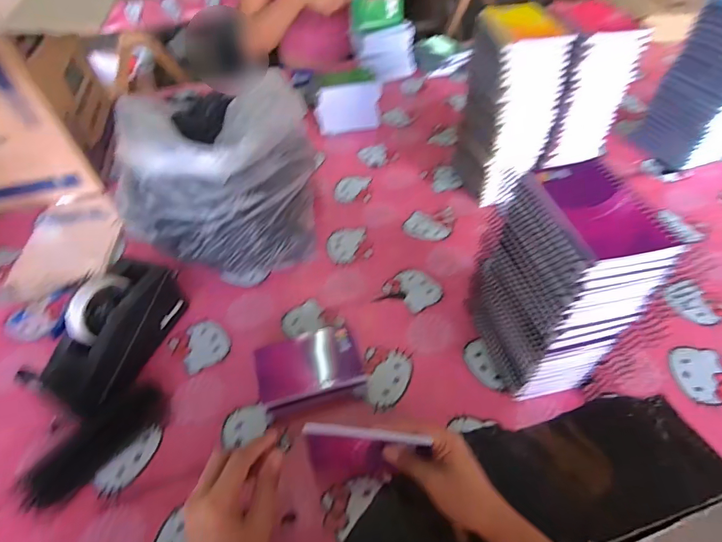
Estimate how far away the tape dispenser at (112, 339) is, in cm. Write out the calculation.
Endpoints: (166, 266), (62, 408)
True span ≈ 22.5 cm
Span in pixels = √((166 − 62)² + (408 − 266)²) = 176 px
Focal length ≈ 410 px
Depth = focal length × true span ÷ span in pixels = 410 × 22.5 ÷ 176 = 52.4 cm
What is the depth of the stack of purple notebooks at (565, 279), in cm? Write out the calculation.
Endpoints: (649, 208), (502, 381)
True span ≈ 25.2 cm
Span in pixels = √((649 − 502)² + (381 − 208)²) = 227 px
Depth = focal length × true span ÷ span in pixels = 410 × 25.2 ÷ 227 = 45.5 cm
